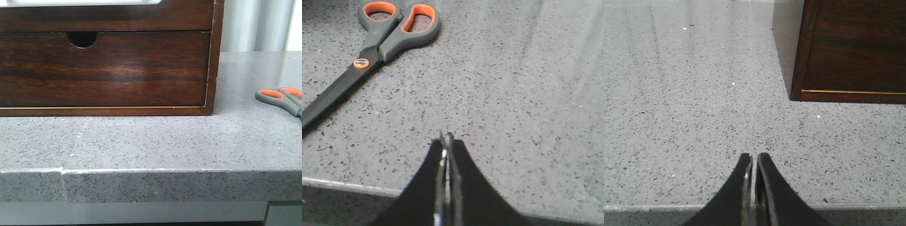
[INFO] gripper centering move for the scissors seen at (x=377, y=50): 6 cm to the left, then 1 cm up
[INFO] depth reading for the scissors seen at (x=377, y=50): 25 cm
